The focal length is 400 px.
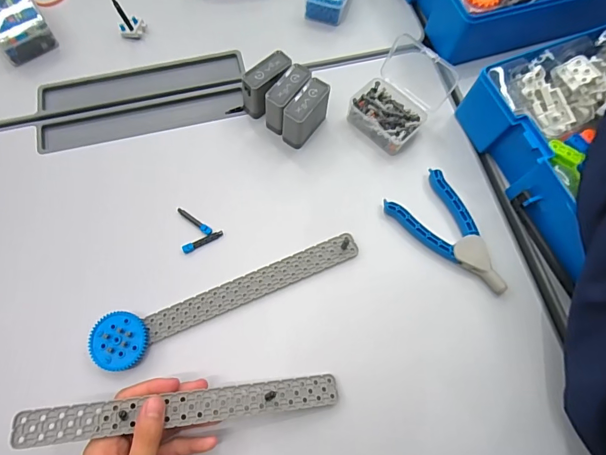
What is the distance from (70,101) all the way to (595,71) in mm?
553

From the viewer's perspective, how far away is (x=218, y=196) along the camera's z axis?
40.9 centimetres

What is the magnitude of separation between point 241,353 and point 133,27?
0.403 m

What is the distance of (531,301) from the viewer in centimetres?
40.1

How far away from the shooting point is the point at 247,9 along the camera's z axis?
0.509 m

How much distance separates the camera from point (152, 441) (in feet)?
0.908

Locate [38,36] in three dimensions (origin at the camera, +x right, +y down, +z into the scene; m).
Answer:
(-0.315, -0.226, 0.441)

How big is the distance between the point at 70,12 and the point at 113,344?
0.427m

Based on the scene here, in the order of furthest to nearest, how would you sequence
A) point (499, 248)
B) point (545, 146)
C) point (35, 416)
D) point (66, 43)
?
point (66, 43)
point (499, 248)
point (545, 146)
point (35, 416)

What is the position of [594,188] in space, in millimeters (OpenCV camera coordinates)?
(230, -31, 344)

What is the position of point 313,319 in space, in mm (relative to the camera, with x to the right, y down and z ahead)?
(7, 86, 375)

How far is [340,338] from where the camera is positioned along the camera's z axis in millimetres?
372

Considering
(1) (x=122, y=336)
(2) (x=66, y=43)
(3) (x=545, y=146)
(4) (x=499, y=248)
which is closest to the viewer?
(1) (x=122, y=336)

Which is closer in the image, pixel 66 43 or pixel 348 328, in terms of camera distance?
pixel 348 328

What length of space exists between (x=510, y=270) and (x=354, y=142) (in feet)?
0.660

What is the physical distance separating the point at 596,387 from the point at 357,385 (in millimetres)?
176

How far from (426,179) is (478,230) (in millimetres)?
72

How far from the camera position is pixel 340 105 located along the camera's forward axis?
44.4 cm

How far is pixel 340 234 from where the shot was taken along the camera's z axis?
40.2 cm

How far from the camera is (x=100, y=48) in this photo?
469 mm

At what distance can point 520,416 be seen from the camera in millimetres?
367

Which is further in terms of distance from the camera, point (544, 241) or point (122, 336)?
point (544, 241)

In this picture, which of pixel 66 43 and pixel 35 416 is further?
pixel 66 43
